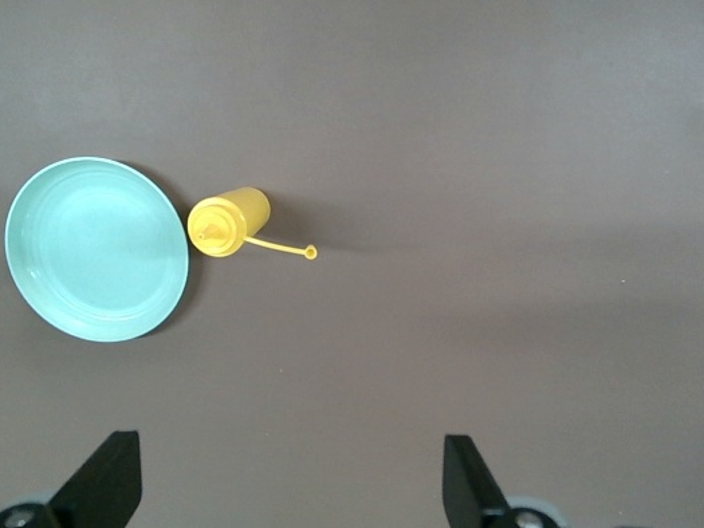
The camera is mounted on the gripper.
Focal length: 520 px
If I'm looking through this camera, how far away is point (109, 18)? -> 50.3 centimetres
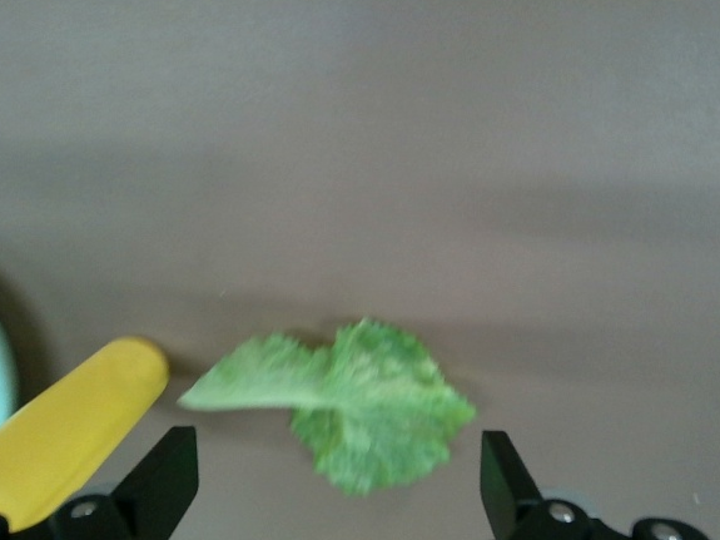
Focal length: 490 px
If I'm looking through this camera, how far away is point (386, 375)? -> 30.2 centimetres
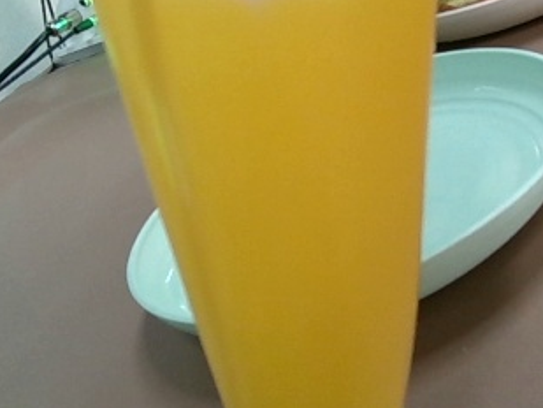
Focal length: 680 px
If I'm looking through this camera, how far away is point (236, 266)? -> 8.5 centimetres
